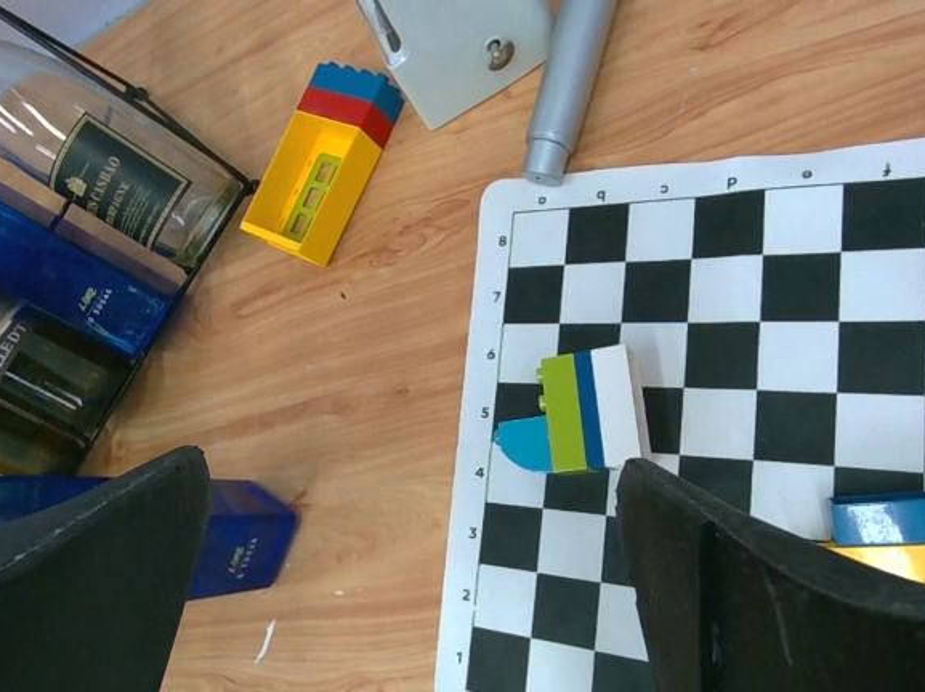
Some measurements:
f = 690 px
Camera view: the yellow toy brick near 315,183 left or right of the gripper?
Left
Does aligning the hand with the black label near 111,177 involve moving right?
No
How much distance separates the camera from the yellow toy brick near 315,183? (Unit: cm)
Approximately 52.1 cm
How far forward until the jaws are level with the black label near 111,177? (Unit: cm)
Approximately 32.6 cm
